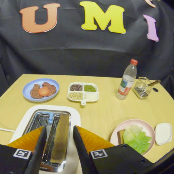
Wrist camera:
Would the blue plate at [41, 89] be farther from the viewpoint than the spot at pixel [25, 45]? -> nope
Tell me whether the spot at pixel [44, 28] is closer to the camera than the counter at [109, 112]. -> nope
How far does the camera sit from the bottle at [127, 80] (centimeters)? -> 45.1 cm from the camera.
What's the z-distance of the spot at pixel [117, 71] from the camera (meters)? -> Around 0.848 m.
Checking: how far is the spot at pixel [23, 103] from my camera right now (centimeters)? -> It's about 39.3 cm away.
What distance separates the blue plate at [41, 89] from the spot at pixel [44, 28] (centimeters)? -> It comes to 53.0 cm.
